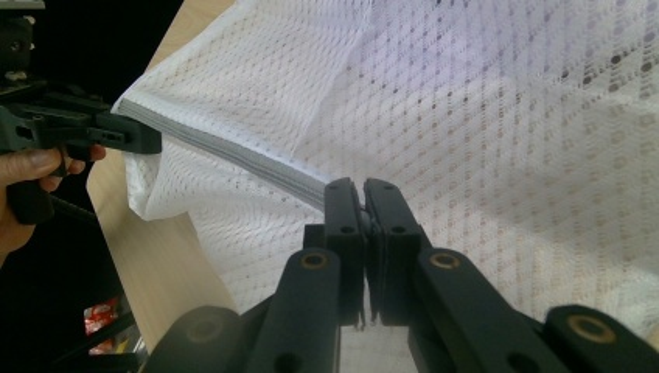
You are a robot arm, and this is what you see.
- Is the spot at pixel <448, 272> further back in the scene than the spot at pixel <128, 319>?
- no
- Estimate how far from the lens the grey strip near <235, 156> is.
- 0.177 metres
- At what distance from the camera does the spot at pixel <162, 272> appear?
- 0.265 metres
